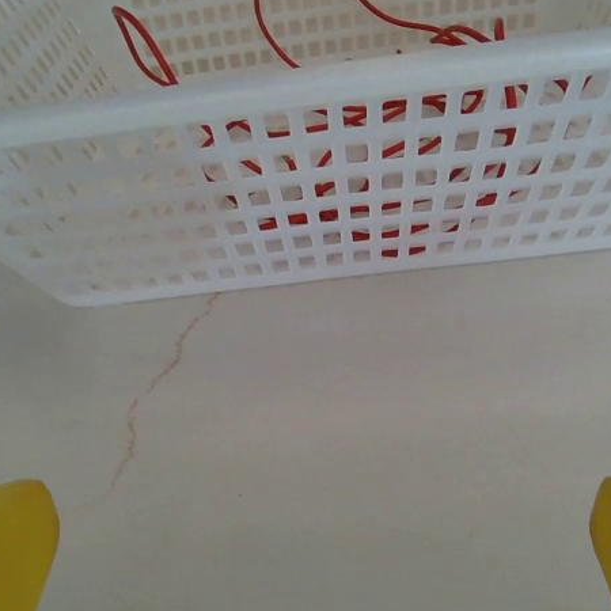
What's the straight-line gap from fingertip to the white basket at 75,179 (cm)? 11.3
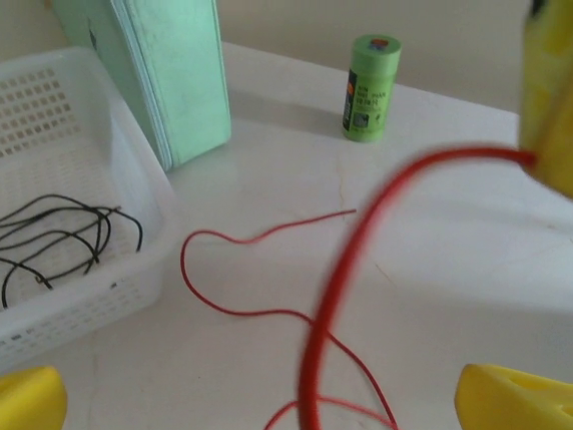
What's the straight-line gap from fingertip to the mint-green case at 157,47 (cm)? 32.6
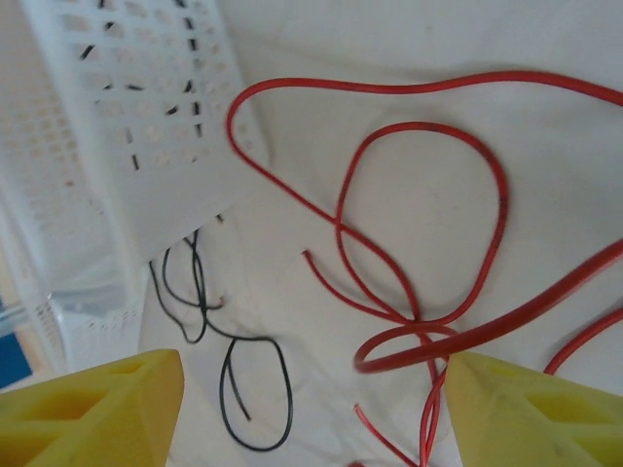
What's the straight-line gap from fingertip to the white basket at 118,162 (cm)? 9.3
